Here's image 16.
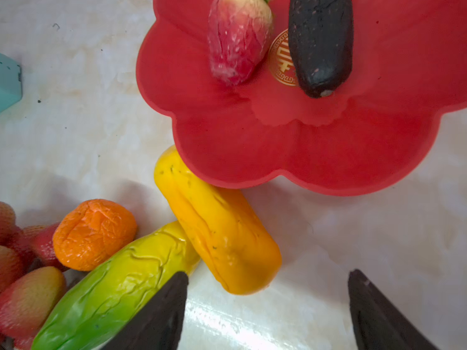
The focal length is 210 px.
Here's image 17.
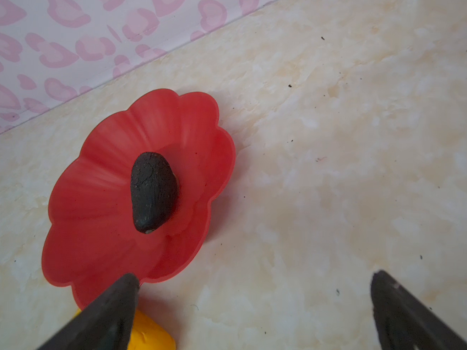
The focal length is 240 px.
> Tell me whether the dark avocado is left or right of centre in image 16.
Right
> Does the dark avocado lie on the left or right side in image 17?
Left
